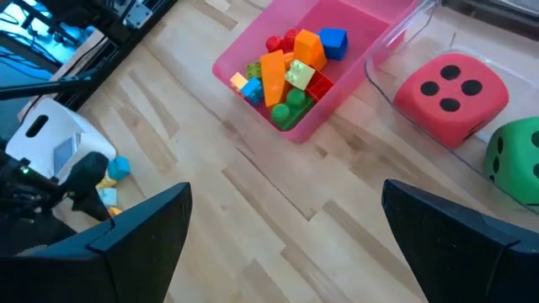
Seen from the wrist camera, the red die at pixel (451,97) sits off the gripper axis vertically, at 10 millimetres up.
The approach-axis offset between the TCP and the orange brick at pixel (309,54) is 314 millimetres.
The TCP reaches the blue brick at pixel (333,37) after a tool-frame translation of 85 millimetres to the right, 71 millimetres up and 341 millimetres forward.
Centering the claw on the orange brick at pixel (309,54) means moving it 46 millimetres to the right and 48 millimetres up.
